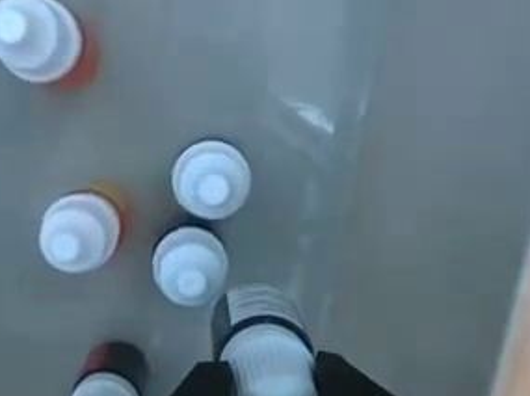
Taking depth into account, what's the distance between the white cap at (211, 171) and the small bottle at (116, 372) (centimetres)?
5.9
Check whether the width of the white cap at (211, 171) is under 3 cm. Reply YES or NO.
YES
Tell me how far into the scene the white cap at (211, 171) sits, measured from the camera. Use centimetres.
14.1
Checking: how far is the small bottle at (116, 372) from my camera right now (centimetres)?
15.9
